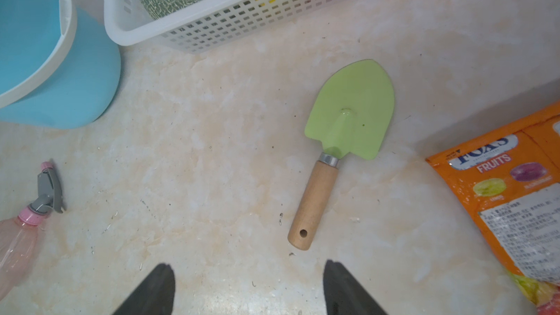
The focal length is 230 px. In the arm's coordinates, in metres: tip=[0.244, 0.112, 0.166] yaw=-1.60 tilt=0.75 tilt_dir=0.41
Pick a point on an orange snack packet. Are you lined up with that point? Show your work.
Orange snack packet: at (516, 175)
Spot straight below the gripper: (303, 220)
Gap right in the image ≈ 0.151 m
Gap up in the image ≈ 0.038 m
Image right, in the arm's axes = (cos(yaw), sin(yaw)) = (cos(-1.60), sin(-1.60)) = (-0.029, -1.000)
Image up, in the arm's axes = (-sin(yaw), cos(yaw)) = (1.000, -0.029)
Move = gap right × image right + gap up × image up = 0.151 × (-0.029, -1.000) + 0.038 × (1.000, -0.029) = (0.034, -0.152) m
Target = tip + move = (0.244, 0.112) + (0.034, -0.152) = (0.278, -0.040) m
Length of the move = √(0.034² + (-0.152)²) = 0.156 m
Lined up (within 0.02 m)? 0.156 ≥ 0.02, so no
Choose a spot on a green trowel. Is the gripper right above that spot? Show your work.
Green trowel: at (353, 110)
Spot straight below the gripper: (303, 220)
Gap right in the image ≈ 0.049 m
Gap up in the image ≈ 0.097 m
Image right, in the arm's axes = (cos(yaw), sin(yaw)) = (cos(-1.60), sin(-1.60)) = (-0.029, -1.000)
Image up, in the arm's axes = (-sin(yaw), cos(yaw)) = (1.000, -0.029)
Move = gap right × image right + gap up × image up = 0.049 × (-0.029, -1.000) + 0.097 × (1.000, -0.029) = (0.096, -0.052) m
Target = tip + move = (0.244, 0.112) + (0.096, -0.052) = (0.340, 0.060) m
Length of the move = √(0.096² + (-0.052)²) = 0.109 m
Lined up (within 0.02 m)? 0.109 ≥ 0.02, so no
